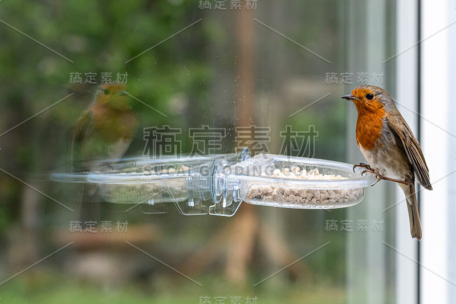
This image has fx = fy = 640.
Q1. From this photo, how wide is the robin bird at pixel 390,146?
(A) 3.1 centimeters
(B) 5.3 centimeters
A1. (B)

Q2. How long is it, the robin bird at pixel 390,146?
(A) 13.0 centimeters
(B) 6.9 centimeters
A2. (A)

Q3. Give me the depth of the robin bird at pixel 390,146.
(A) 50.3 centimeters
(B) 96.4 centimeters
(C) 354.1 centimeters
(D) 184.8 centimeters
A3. (A)

